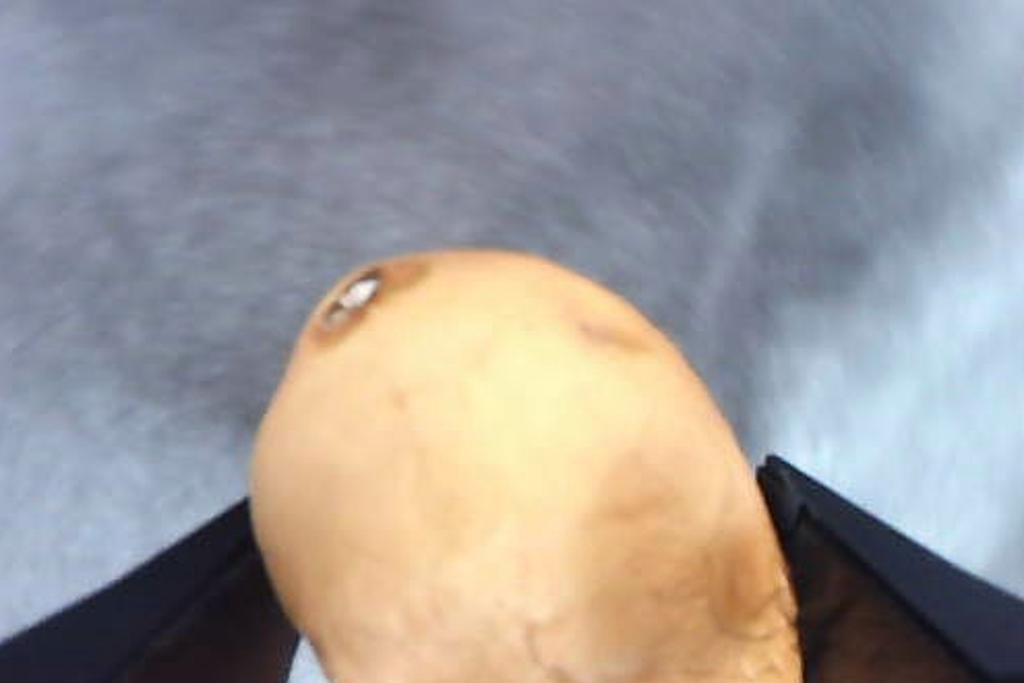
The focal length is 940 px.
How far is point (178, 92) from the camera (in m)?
0.129
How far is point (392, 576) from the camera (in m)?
0.090
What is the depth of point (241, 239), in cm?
13.6
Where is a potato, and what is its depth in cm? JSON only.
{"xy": [514, 530], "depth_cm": 9.1}
